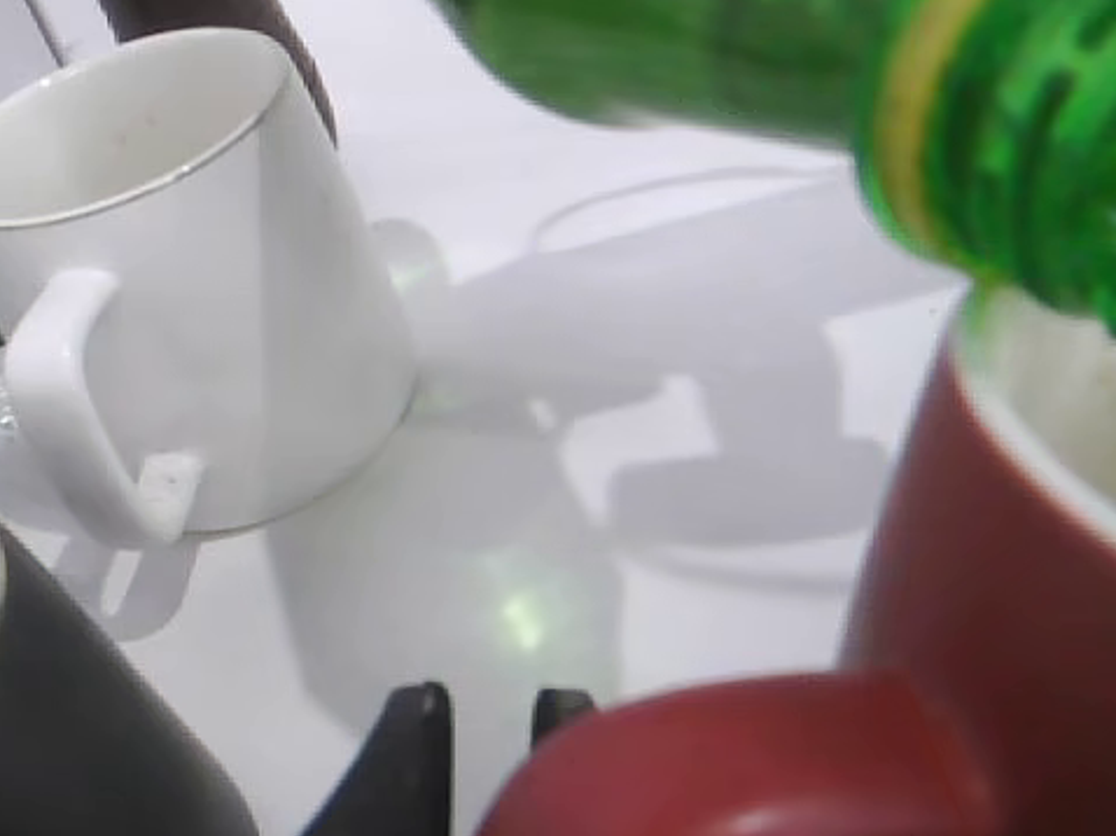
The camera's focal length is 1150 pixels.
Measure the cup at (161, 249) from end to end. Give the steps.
True size ~ 11.8 cm
Edge pixels: (83, 63), (272, 513)
Size in pixels = sqrt((272 - 83)**2 + (513 - 63)**2) = 488 px
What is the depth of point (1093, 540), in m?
0.061
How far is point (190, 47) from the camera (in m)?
0.274
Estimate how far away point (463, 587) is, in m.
0.240
